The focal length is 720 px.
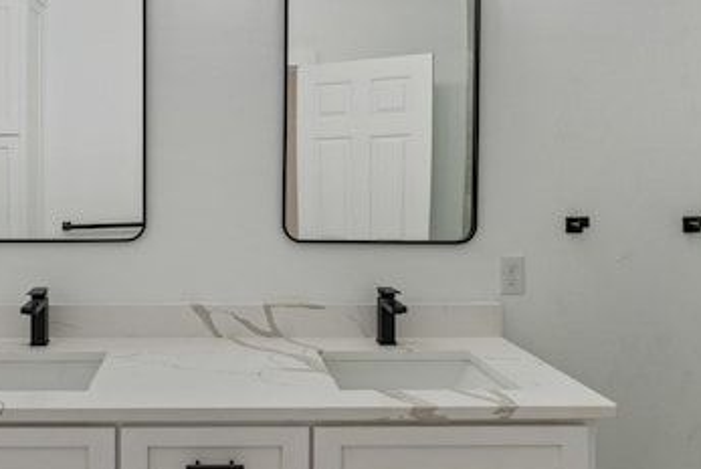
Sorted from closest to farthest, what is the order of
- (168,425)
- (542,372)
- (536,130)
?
1. (168,425)
2. (542,372)
3. (536,130)

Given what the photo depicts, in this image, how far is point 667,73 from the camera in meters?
2.25

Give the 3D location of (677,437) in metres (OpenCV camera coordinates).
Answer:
(0.95, 0.60, 2.32)

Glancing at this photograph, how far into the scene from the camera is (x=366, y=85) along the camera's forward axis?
6.73 ft

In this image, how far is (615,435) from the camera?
2287 millimetres

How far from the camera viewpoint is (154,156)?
201cm

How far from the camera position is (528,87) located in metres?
2.18

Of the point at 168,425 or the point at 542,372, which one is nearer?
the point at 168,425

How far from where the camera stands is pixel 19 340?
194 centimetres

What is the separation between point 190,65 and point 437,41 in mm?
713

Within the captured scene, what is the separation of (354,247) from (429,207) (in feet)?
0.80

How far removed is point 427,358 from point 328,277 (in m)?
0.36

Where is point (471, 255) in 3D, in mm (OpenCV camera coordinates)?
(346, 60, 2186)

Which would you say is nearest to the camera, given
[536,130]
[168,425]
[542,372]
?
[168,425]

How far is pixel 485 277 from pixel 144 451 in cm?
114

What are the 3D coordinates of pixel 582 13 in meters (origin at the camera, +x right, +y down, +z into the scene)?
(0.67, -0.65, 2.20)

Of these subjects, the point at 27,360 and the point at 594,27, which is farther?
the point at 594,27

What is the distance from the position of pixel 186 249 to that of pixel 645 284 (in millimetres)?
1358

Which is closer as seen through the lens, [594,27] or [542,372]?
[542,372]

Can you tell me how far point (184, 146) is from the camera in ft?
6.64

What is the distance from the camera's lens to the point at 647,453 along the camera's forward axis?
2.31 m

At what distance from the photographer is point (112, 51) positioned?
76.5 inches

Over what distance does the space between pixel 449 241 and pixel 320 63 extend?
64 cm
